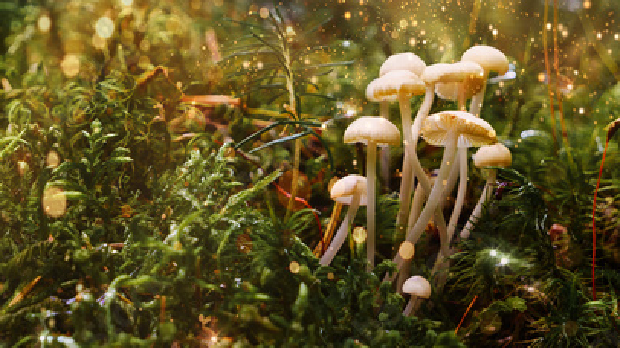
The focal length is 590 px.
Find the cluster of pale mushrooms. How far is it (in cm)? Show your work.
Position in the image: (413, 171)
Edges: (406, 312), (465, 52)
Size in the image = sqrt((465 - 406)^2 + (312 - 52)^2) = 267 px
Physical size: about 4.4 cm
Distance from the camera = focal length * physical size / size in the image = 590 * 4.4 / 267 = 9.7 cm
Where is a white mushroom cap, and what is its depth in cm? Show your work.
Position in the image: (460, 127)
Edges: (422, 127), (495, 133)
Size in the image = sqrt((495 - 422)^2 + (133 - 127)^2) = 73 px
Physical size: about 1.2 cm
Distance from the camera = focal length * physical size / size in the image = 590 * 1.2 / 73 = 9.7 cm
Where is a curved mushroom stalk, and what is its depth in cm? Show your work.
Position in the image: (451, 141)
Edges: (400, 263), (465, 112)
Size in the image = sqrt((465 - 400)^2 + (263 - 112)^2) = 164 px
Physical size: about 2.6 cm
Distance from the camera = focal length * physical size / size in the image = 590 * 2.6 / 164 = 9.4 cm
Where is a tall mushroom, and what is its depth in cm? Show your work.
Position in the image: (411, 162)
Edges: (396, 70), (403, 234)
Size in the image = sqrt((403 - 396)^2 + (234 - 70)^2) = 164 px
Physical size: about 2.6 cm
Distance from the camera = focal length * physical size / size in the image = 590 * 2.6 / 164 = 9.4 cm
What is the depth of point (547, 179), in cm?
11.2
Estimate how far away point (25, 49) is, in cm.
13.6
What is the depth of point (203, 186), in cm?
8.5
